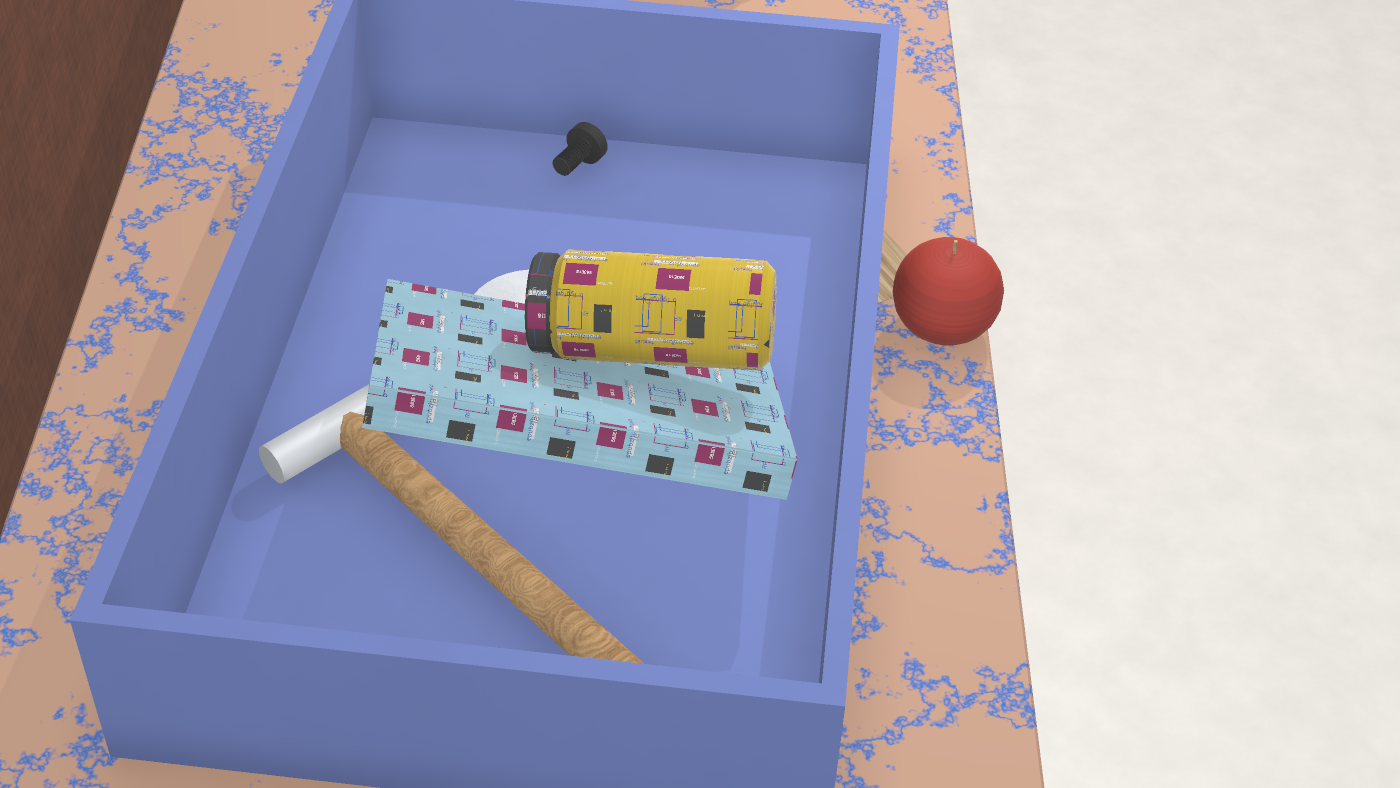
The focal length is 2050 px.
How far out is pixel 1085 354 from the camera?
247.1cm

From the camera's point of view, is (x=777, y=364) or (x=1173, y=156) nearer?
(x=777, y=364)

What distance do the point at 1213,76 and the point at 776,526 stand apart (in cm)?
182.3

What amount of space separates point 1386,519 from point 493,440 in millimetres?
1432

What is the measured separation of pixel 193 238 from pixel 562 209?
0.859 feet

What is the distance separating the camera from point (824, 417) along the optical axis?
52.79 inches

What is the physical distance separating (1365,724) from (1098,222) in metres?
0.804

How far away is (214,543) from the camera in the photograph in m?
1.249

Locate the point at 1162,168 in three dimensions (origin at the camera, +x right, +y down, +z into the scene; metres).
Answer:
(0.615, -0.300, 2.731)

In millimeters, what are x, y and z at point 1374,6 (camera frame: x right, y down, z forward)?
(991, -569, 3018)

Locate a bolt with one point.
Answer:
(581, 148)

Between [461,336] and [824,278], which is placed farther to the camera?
[824,278]

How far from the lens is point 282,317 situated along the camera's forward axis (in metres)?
1.357

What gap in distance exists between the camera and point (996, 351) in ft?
8.103

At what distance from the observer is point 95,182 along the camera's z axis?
1729 mm

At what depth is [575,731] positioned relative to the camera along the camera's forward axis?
1.074 metres

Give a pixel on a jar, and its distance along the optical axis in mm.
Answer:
(652, 309), 1207 mm

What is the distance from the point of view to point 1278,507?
2.303 meters
